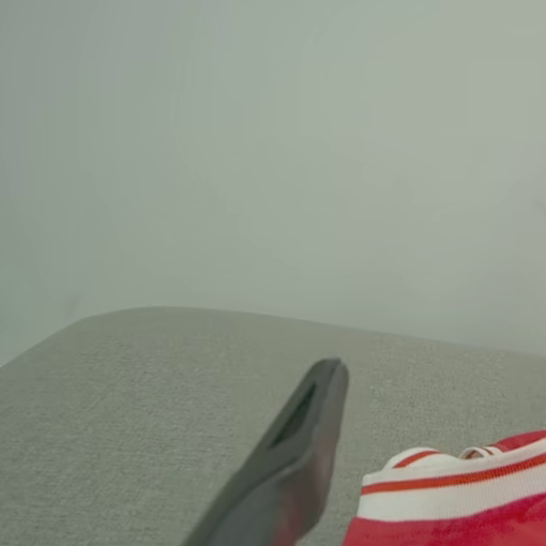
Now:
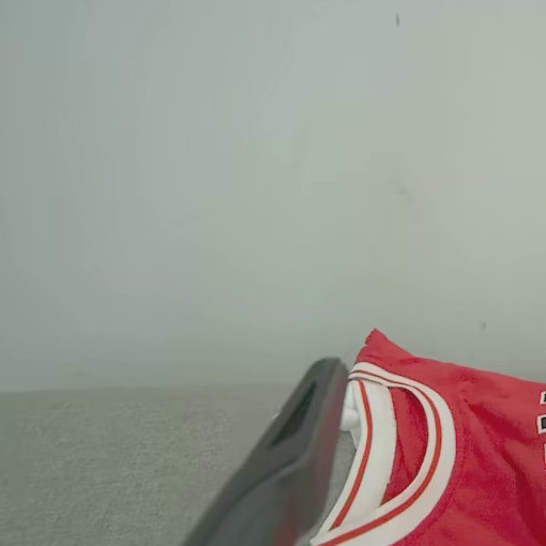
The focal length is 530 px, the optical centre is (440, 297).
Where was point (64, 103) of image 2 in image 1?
[288, 111]
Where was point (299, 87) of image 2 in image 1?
[462, 111]
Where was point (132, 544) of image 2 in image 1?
hidden
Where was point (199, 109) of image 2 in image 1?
[384, 123]
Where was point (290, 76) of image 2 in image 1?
[457, 102]
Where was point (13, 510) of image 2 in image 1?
[252, 364]
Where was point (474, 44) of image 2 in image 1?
out of view
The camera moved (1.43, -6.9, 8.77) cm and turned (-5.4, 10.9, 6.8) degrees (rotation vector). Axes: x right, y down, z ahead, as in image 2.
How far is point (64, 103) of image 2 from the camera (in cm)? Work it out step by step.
In image 1: (288, 111)
Lens distortion: too large to triangulate
Depth by eye ≈ 43.7 cm
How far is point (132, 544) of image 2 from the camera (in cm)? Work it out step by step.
In image 1: hidden, so can't triangulate
Depth by eye ≈ 23.2 cm
